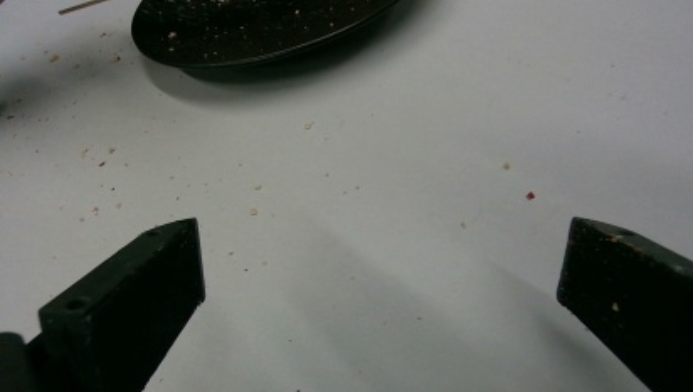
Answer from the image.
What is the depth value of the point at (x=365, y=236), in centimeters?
13.5 cm.

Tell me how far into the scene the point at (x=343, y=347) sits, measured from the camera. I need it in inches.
4.5 in.

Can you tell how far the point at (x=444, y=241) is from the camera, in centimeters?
12.7 cm.

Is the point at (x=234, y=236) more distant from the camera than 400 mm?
No.

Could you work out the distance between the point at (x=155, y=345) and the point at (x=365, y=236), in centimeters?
8.0 cm.

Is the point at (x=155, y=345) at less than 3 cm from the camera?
No.

